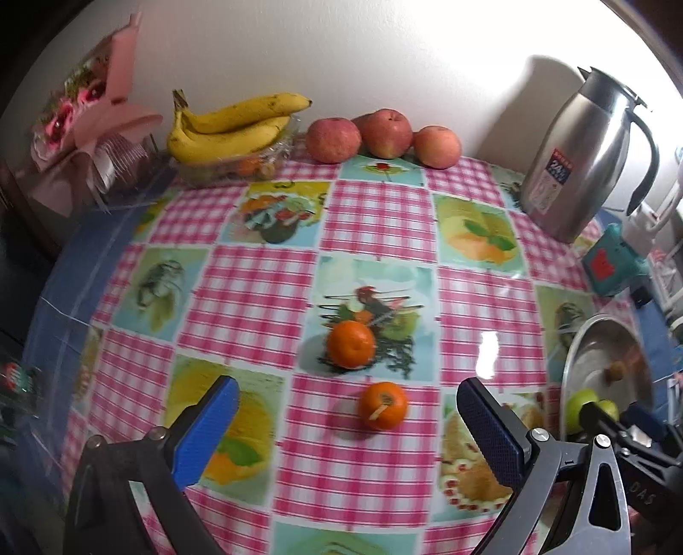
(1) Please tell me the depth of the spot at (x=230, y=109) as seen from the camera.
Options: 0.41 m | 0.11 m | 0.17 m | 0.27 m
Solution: 0.27 m
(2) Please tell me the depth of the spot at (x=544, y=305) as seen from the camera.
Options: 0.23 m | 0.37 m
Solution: 0.23 m
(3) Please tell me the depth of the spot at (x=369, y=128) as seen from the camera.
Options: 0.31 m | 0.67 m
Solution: 0.31 m
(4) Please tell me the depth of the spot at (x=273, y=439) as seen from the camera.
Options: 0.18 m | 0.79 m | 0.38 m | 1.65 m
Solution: 0.18 m
